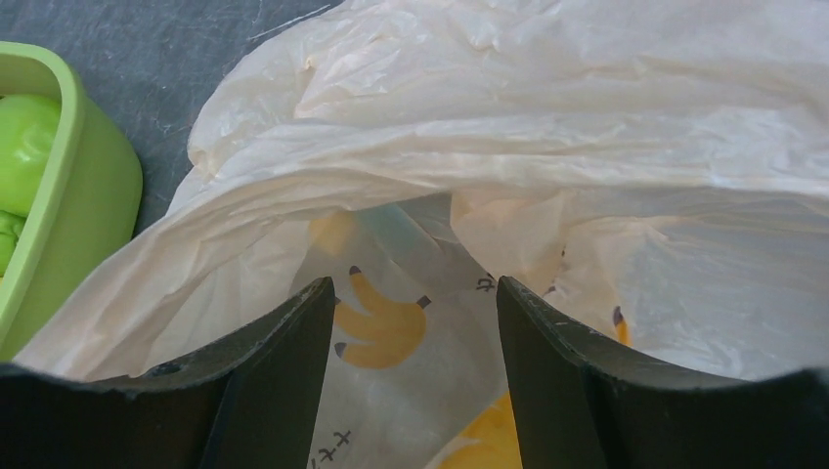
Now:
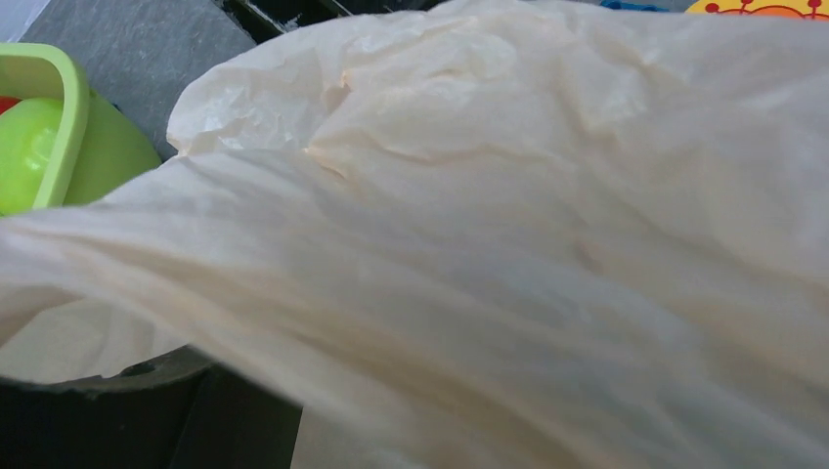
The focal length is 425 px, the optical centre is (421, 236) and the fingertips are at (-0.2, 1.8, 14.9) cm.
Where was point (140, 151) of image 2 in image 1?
[122, 148]
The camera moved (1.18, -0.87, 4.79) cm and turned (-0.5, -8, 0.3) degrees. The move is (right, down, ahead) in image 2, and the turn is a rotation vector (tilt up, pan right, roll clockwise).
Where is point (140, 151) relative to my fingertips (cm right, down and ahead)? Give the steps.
Same point in image 1: (122, 148)
Lens distortion: small
Without the rotation = (122, 148) rotated by (0.5, 8, -0.3) degrees = (202, 153)
Shift in x = 202 − 140 = 62 px
Pixels from centre = 202 − 421 = -219 px
Depth = (focal length × move right − pixels from centre × move ahead) / shift = (425 × 1.18 − (-219) × 4.79) / 62 = (501.5 − (-1049.01)) / 62 = 1550.51 / 62 = 25.0 cm
Right of the camera ≈ -16.8 cm
Down from the camera ≈ -5.0 cm
Offset = (right, down, depth) − fingertips = (-16.8, -5.0, 25.0) − (-0.2, 1.8, 14.9) = (-16.6, -6.8, 10.1) cm
Is that point where the fingertips would close? no
